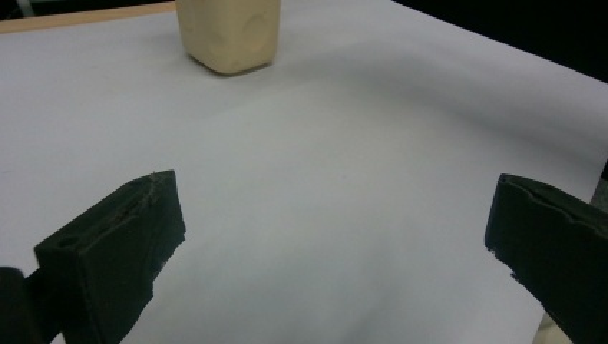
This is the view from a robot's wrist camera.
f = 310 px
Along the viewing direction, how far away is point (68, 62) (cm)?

30.0

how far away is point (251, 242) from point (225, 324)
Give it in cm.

4.7

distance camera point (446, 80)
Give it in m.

0.377

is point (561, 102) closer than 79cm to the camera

Yes.

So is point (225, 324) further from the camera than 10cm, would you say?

Yes.

